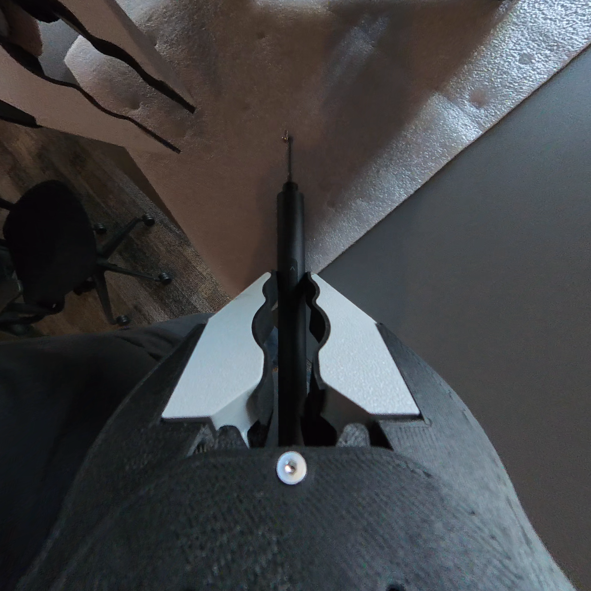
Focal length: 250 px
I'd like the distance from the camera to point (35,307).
roughly 107.0 cm

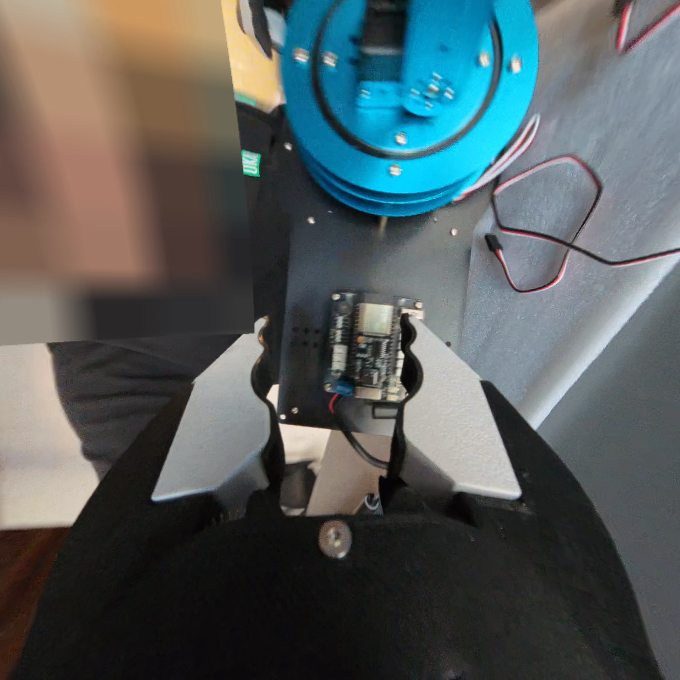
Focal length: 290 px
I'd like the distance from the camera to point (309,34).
roughly 13.5 cm

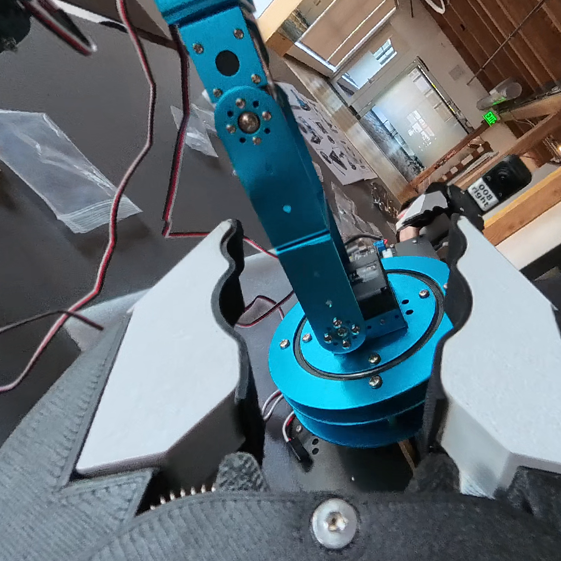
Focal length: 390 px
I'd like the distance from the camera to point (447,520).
roughly 5.0 cm

